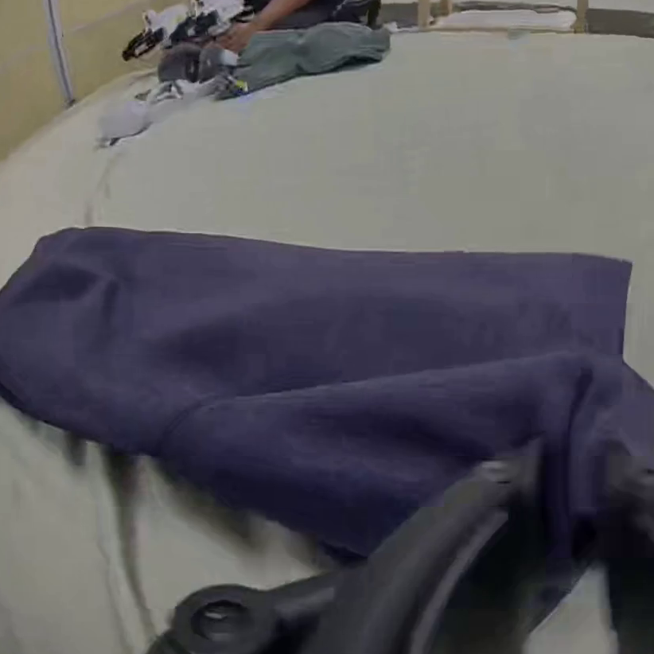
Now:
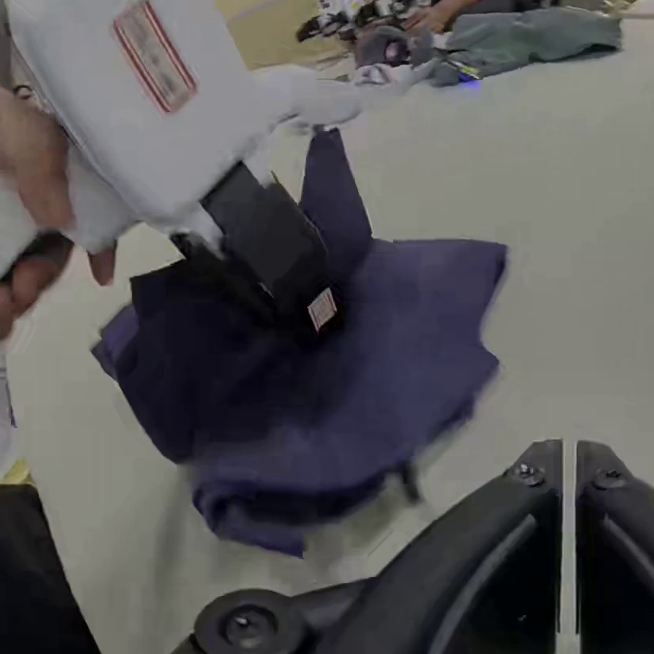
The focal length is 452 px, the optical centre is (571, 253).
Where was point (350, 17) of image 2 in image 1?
[167, 33]
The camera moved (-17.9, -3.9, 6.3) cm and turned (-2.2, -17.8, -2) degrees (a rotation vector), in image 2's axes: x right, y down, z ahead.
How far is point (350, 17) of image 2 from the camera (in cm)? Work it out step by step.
Same point in image 1: (167, 33)
Lens distortion: too large to triangulate
Depth ≈ 97.9 cm
